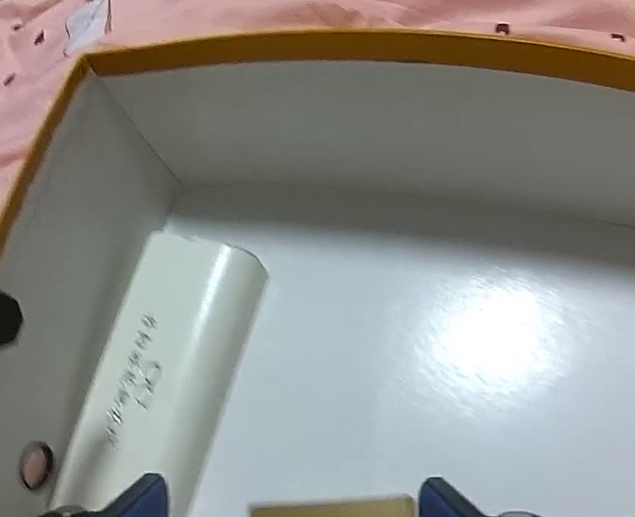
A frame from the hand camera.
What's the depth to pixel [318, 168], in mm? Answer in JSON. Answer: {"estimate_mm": 290}
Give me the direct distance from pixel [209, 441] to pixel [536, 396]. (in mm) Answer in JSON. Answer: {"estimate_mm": 157}
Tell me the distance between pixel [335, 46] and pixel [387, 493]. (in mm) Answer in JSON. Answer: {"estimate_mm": 189}
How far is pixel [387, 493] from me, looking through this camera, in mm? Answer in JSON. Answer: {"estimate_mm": 231}
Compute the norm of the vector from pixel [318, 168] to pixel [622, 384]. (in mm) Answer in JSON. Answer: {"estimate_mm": 184}
